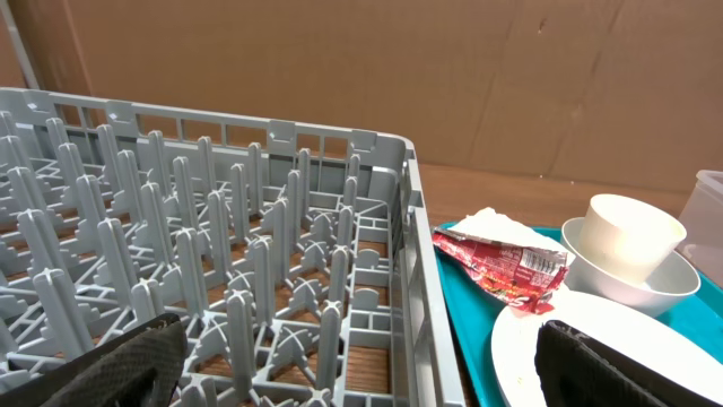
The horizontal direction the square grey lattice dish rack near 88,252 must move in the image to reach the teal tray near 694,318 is right.
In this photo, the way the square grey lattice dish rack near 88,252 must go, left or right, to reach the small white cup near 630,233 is right.
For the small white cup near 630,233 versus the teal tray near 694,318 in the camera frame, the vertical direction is up.
